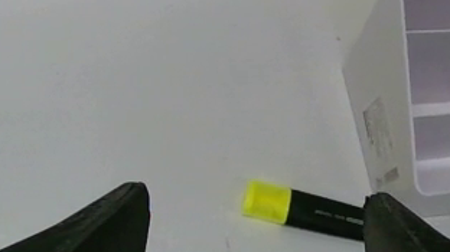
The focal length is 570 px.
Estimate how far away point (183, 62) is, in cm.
45.5
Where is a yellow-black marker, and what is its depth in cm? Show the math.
Pixel: (270, 203)
Endpoints: (301, 227), (308, 193)
Apparent size = √((308 - 301)² + (227 - 193)²) = 35 px
Physical size ≈ 2.5 cm
Depth = focal length × physical size / apparent size = 570 × 2.5 / 35 = 40.7 cm
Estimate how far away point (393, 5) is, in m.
0.376
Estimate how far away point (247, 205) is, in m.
0.403
